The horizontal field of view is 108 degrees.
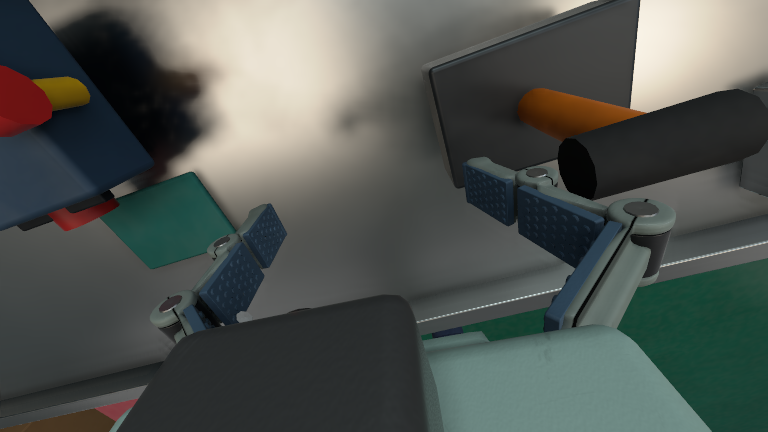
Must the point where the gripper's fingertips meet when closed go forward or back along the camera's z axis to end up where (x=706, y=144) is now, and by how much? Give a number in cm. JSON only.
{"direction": "back", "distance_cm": 6.5}

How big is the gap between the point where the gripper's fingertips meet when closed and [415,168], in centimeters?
15.4

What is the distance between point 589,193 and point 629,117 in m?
0.039

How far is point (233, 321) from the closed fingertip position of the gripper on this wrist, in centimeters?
9.9

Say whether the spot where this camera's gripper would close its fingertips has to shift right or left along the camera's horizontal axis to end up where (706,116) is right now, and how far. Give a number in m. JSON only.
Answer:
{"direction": "right", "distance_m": 0.123}

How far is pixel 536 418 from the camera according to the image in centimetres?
3.7

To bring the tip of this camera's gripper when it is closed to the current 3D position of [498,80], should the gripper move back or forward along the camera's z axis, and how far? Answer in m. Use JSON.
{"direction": "forward", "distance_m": 0.032}

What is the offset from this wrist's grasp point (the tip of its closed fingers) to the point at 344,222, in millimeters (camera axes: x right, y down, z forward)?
(-47, 21, 179)

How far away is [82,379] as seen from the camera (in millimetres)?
515

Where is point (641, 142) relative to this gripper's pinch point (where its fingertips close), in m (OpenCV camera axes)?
(0.101, -0.016, -0.062)

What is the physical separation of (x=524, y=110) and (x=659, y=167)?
0.109 m

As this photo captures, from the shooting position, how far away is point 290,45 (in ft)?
0.840

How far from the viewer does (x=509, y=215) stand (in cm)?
13.2

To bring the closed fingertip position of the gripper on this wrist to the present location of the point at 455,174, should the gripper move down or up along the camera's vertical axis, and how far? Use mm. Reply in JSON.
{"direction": "up", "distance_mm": 22}

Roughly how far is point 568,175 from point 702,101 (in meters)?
0.051

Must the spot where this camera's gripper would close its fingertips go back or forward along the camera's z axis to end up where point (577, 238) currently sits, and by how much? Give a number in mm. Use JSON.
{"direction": "back", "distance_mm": 73}

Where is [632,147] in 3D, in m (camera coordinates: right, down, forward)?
(0.097, -0.027, 0.111)

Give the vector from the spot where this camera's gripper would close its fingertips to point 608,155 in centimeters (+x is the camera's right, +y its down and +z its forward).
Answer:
(8.9, -1.1, -6.0)

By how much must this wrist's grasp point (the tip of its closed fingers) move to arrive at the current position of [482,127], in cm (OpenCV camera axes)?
(7.7, -5.6, 4.9)

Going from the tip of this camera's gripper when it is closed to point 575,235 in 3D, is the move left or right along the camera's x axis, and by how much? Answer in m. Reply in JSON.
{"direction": "right", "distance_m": 0.068}
